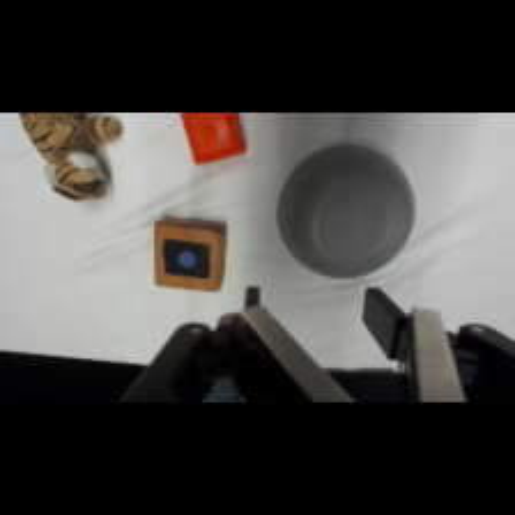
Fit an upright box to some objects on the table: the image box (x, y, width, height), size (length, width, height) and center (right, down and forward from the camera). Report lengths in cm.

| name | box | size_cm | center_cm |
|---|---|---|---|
| gray bowl | [278, 145, 138, 133] | [15.2, 14.7, 6.7] | [10.4, -5.6, 34.2] |

